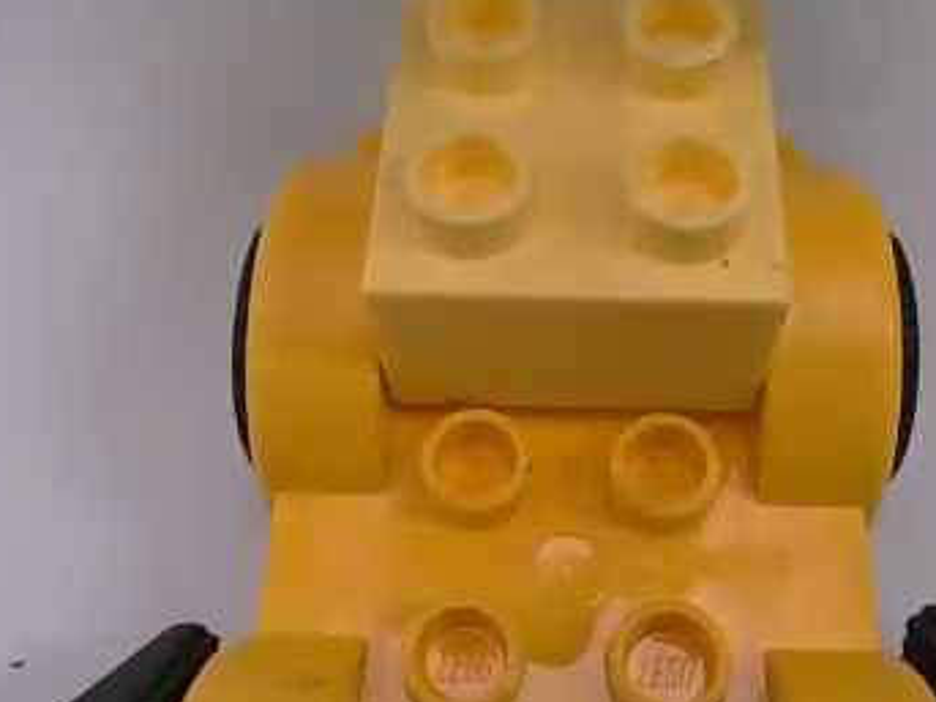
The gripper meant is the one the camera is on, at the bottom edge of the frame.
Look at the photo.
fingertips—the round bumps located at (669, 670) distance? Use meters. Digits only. 0.014
